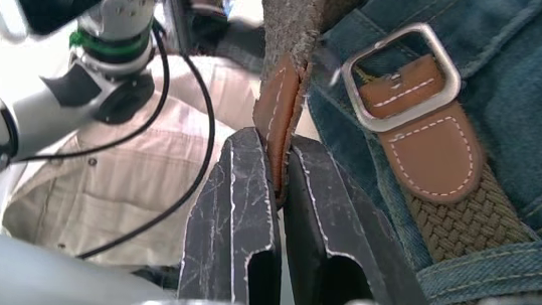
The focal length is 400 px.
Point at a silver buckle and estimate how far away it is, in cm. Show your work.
Pixel: (376, 124)
Edge pixels: (351, 103), (448, 54)
Span in the image = √((448 − 351)² + (103 − 54)²) = 109 px
Real span ≈ 4.4 cm
Distance = focal length × real span / span in the image = 400 × 4.4 / 109 = 16.1 cm
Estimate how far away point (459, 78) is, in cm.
15.2
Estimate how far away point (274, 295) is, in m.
0.062
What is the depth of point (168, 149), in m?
0.584
